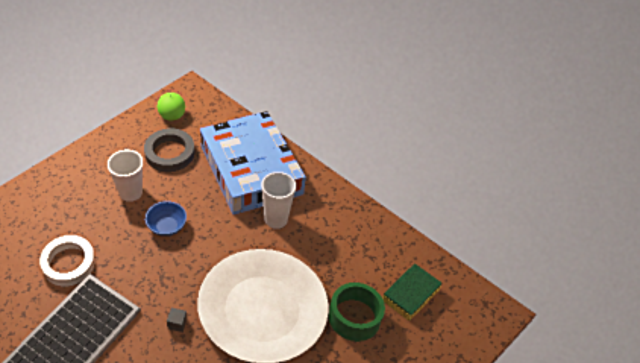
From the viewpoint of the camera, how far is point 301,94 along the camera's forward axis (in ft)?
9.098

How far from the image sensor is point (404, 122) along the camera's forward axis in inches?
106.90

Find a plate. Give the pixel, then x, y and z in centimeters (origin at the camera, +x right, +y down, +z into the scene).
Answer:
(263, 306), at (-10.7, 23.2, 121.8)

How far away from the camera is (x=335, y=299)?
1.194 metres

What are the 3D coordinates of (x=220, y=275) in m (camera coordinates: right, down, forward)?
(-0.190, 0.180, 1.236)

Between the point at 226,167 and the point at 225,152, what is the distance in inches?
1.73

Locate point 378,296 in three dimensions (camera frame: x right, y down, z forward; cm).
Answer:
(10.0, 20.7, 120.8)

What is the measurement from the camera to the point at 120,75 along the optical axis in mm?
2765

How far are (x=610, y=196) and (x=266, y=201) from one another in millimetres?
1689

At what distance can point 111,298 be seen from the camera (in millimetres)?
1175

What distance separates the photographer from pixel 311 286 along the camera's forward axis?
1242mm

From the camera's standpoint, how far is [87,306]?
1.159m

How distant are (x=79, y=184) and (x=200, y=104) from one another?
14.36 inches

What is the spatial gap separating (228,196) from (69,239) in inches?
13.26

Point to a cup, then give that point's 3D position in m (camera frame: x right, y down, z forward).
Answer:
[278,205], at (-0.082, 0.047, 1.275)

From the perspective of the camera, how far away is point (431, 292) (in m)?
1.252
